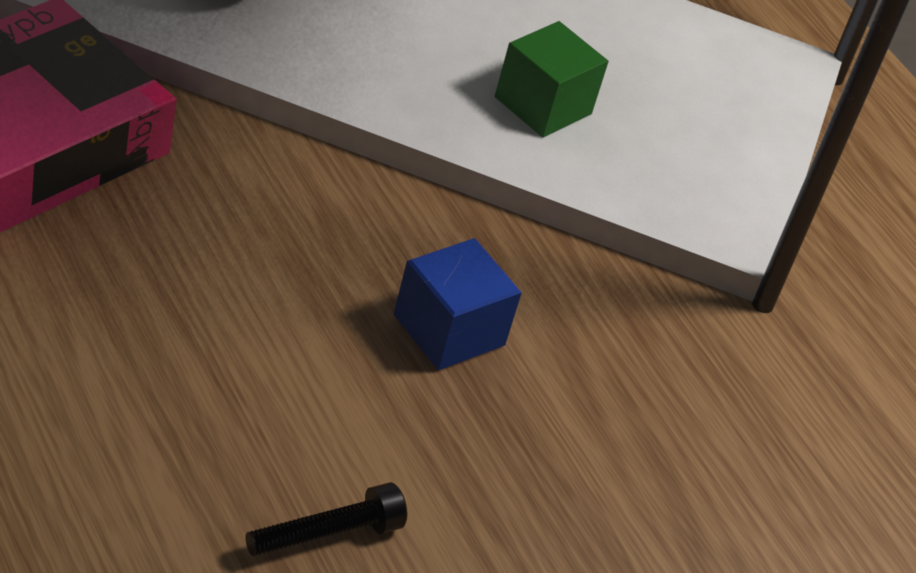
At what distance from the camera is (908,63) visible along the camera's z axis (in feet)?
7.982

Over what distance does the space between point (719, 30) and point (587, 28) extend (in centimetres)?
5.9

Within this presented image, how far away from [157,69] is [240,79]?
0.110 ft

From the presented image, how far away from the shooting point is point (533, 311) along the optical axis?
728mm

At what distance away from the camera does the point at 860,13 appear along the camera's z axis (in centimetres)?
83.4

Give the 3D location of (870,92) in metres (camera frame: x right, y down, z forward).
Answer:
(0.176, -0.083, 0.862)

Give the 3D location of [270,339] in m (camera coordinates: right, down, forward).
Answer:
(-0.064, 0.018, 0.693)

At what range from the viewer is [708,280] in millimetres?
755

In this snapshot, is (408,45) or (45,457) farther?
(408,45)

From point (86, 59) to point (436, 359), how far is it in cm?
17.1

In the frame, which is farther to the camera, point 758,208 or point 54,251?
point 758,208

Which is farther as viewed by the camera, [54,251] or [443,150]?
[443,150]

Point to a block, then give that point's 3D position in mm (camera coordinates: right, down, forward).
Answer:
[550, 78], at (35, -78, 761)

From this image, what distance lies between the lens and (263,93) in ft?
2.509

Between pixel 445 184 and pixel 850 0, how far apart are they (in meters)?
1.833

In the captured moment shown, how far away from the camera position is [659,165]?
780 millimetres

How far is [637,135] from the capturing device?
2.594ft

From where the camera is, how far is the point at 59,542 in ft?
2.025
